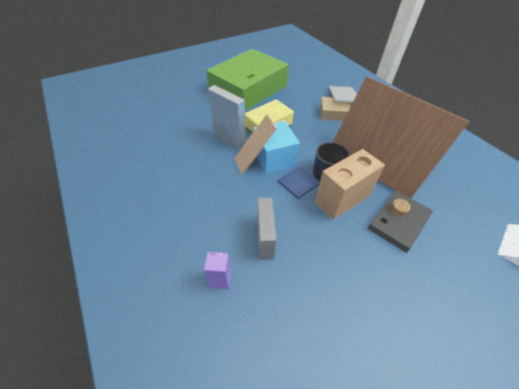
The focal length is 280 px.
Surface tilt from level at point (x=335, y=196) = 90 deg
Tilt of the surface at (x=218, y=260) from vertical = 90 deg
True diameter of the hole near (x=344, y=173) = 2.2 cm
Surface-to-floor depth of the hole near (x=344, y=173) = 0.6 cm
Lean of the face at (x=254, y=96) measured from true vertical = 0 deg
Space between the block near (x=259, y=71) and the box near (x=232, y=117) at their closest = 8.6 cm
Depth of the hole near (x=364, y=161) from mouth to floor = 1.0 cm
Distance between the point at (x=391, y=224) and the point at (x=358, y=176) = 9.4 cm
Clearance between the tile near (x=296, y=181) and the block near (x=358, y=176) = 2.2 cm
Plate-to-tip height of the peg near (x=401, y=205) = 1.4 cm
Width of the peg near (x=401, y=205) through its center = 2.5 cm
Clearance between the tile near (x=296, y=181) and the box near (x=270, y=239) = 6.2 cm
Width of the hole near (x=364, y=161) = 2.2 cm
